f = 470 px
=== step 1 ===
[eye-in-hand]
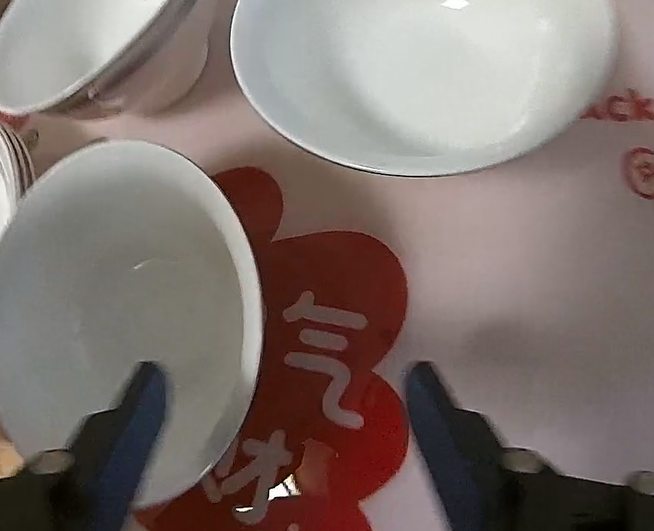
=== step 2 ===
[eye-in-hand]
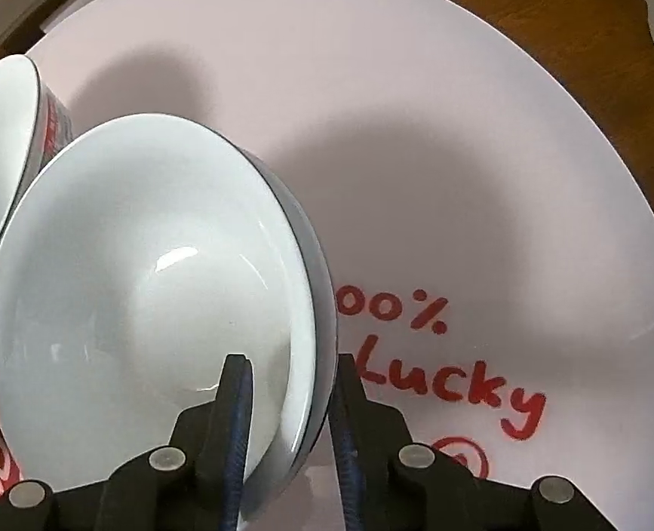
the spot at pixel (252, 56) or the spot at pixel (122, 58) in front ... spot at pixel (252, 56)
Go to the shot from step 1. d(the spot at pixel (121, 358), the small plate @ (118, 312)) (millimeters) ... 18
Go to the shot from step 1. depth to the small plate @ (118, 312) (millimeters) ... 170
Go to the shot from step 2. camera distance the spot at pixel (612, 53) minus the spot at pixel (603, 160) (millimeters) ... 620
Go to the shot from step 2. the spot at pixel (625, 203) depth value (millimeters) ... 143
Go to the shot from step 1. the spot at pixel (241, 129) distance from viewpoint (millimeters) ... 207
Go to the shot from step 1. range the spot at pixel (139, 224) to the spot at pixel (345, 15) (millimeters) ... 111
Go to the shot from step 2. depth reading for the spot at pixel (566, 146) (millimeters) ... 153
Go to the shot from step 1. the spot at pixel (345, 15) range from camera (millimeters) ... 162
